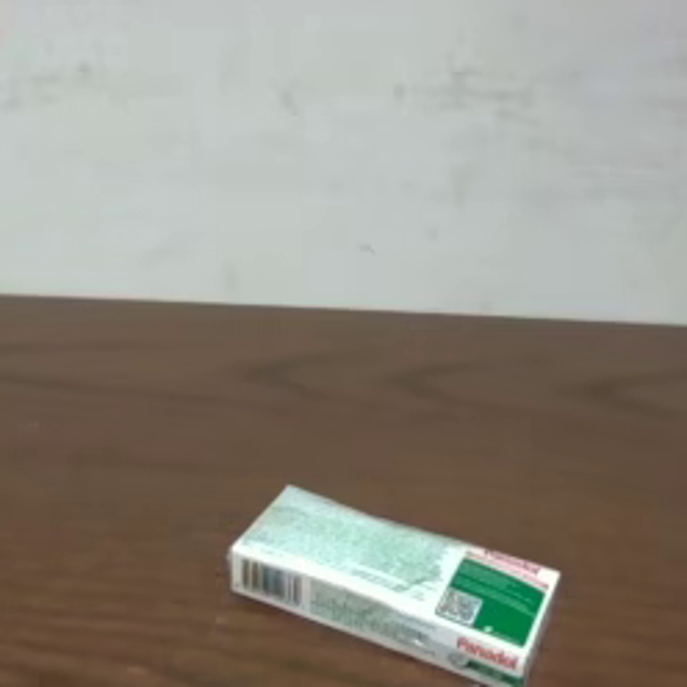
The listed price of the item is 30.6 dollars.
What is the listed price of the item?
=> 30.6 dollars
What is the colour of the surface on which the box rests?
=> The surface is brown.
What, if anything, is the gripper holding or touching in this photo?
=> No gripper is visible in the photo, and nothing is seen being held or touched.
gripper aperture needed for the white-and-green box at [394, 585] in centimetres?
=> 4.7 centimeters
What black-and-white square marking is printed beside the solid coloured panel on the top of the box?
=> A QR code is printed beside the panel.
